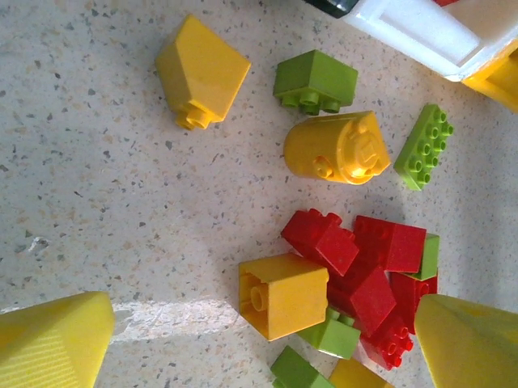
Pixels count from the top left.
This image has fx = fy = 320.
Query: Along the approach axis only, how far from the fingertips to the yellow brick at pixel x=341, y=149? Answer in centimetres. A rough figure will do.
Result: 8 cm
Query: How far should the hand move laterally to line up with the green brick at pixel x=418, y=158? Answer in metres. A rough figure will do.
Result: 0.12 m to the right
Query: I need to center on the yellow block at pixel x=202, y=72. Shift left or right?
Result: left
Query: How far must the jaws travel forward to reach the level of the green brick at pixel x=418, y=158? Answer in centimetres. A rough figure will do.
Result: 16 cm
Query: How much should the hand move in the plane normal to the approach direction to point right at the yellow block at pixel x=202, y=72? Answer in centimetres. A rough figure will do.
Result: 2 cm to the left / 6 cm up
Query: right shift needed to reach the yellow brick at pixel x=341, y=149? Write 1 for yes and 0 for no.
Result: 1
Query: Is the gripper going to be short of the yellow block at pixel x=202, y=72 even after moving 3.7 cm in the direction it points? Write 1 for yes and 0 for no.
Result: 1
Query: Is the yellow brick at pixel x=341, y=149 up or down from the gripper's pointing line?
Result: up
